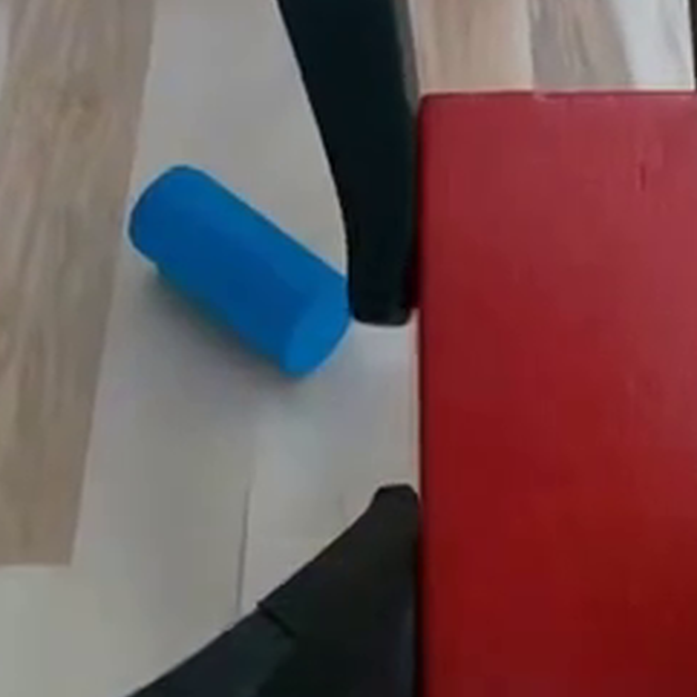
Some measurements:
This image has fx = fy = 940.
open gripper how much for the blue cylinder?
3.2 cm.
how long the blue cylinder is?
6.7 cm.
